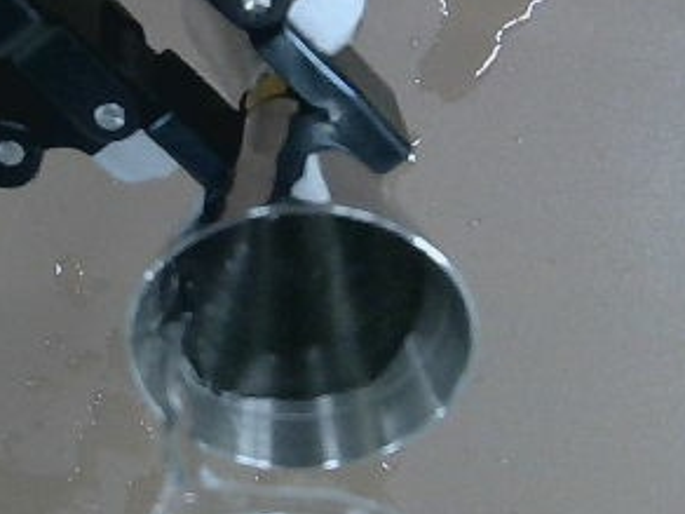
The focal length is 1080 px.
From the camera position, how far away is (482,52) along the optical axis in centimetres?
36.7

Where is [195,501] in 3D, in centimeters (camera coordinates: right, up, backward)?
(-5.7, -9.5, -42.1)

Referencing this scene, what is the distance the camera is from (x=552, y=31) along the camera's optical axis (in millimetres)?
368

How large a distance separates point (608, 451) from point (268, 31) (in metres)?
0.299

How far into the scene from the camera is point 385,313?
0.526 ft

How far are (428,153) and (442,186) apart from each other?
0.013 metres

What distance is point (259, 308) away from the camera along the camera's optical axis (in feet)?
0.521

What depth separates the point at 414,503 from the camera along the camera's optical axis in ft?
1.418

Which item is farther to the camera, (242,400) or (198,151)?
(198,151)

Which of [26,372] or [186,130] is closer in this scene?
[186,130]

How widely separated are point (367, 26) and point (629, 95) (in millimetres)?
92

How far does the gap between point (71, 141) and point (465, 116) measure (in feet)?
0.698

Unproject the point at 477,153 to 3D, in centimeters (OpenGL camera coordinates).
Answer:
(4.5, 3.6, -38.1)

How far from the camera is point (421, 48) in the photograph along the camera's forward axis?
364 mm

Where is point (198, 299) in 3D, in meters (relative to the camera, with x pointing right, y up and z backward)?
(-0.021, -0.006, -0.155)

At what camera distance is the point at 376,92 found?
197 millimetres

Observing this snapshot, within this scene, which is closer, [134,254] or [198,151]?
[198,151]

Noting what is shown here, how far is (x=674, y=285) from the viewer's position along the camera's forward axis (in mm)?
408

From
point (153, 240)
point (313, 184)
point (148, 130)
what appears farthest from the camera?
point (153, 240)

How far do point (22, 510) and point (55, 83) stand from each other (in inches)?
11.19

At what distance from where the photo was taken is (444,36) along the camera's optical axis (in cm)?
36.4

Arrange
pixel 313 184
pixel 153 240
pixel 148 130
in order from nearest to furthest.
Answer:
pixel 313 184 < pixel 148 130 < pixel 153 240
